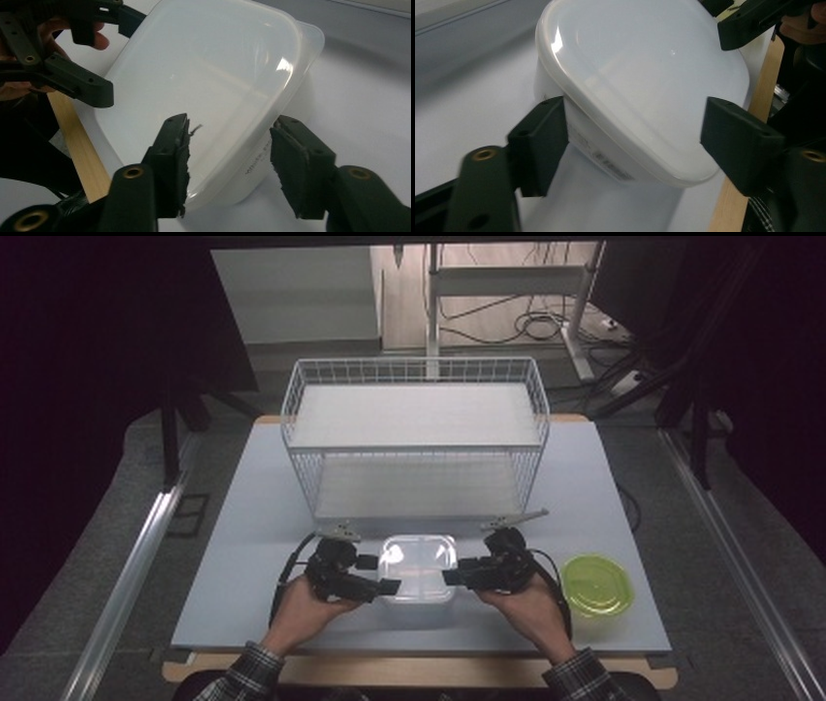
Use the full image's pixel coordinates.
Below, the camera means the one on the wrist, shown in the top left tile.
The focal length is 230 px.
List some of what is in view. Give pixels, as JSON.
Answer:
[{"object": "wall", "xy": [252, 157]}]

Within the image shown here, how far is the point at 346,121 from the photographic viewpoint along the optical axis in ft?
0.477

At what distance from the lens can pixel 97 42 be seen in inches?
8.73

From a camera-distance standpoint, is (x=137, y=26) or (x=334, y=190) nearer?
(x=334, y=190)

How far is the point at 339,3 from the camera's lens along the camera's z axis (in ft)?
0.601

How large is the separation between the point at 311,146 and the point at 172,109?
8.8 cm

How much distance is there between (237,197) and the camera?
15.3 centimetres

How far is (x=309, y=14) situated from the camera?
7.61 inches

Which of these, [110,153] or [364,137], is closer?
[364,137]

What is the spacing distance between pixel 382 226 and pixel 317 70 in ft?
0.467

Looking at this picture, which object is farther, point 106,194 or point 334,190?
point 106,194

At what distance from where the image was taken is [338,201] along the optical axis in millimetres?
61

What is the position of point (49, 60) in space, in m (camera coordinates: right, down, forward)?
(-0.093, -0.033, 0.142)

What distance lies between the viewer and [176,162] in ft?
0.228

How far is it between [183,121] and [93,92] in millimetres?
77

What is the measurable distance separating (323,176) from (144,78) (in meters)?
0.131

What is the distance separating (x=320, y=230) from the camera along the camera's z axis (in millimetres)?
129

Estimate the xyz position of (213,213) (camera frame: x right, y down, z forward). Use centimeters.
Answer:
(0.6, 6.8, 16.1)
